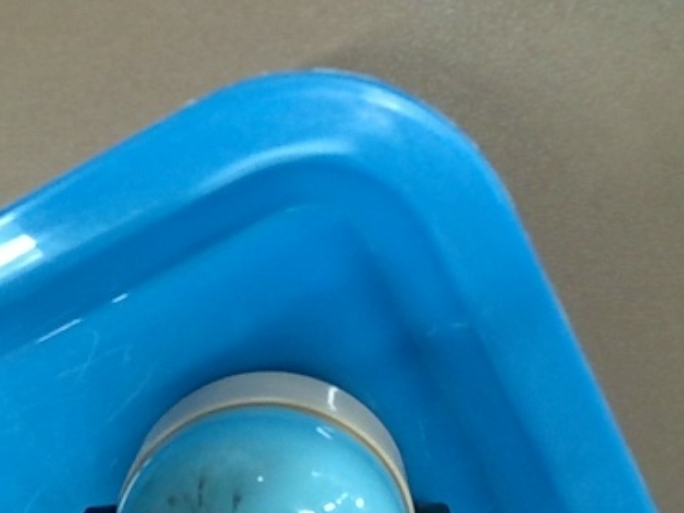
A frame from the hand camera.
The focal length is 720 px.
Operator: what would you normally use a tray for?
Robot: holding or carrying things
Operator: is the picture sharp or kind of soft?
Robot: kind of soft and a bit grainy
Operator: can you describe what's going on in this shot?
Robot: a rounded corner of a shiny blue plastic tray sits on a plain brownish surface. at the bottom edge there's a glossy, rounded light blue thing with a pale rim, partly cut off by the frame.
Operator: What distance is the tray wall at x=271, y=181 from the camera at? (in inches)
Robot: 4.9
Operator: Quick one: depth of point x=93, y=331? (in inches)
Robot: 5.9
